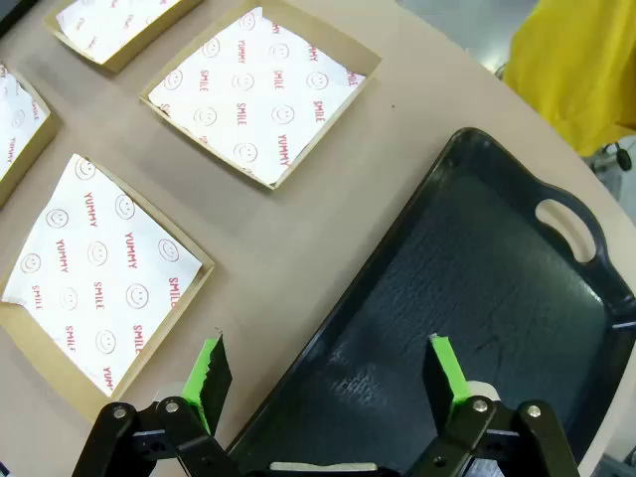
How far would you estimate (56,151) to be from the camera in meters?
0.242

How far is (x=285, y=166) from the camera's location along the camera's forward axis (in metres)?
0.262

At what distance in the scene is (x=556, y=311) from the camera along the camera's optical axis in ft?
0.895

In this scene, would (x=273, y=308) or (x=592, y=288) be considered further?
(x=592, y=288)

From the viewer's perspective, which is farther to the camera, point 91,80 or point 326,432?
point 91,80

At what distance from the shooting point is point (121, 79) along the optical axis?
0.259 m

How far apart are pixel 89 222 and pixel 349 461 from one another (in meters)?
0.256

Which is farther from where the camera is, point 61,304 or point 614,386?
point 614,386

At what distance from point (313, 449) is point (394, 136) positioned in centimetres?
24.8

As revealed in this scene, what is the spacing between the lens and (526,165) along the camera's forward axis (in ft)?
0.977

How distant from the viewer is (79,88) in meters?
0.253

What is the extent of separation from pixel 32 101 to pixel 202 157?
0.640 ft

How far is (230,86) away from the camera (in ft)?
0.875

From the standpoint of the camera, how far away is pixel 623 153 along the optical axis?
0.787 metres

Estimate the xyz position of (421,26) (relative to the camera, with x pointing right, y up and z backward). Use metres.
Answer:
(0.105, 0.226, -0.310)

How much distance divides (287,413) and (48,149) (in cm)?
29.1

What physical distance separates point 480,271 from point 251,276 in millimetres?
176

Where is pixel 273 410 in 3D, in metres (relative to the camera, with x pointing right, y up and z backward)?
(-0.030, -0.110, -0.225)

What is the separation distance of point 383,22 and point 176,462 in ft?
1.374

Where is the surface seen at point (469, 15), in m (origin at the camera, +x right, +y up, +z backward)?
(0.549, 0.846, -1.042)

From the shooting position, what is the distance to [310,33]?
0.915 feet
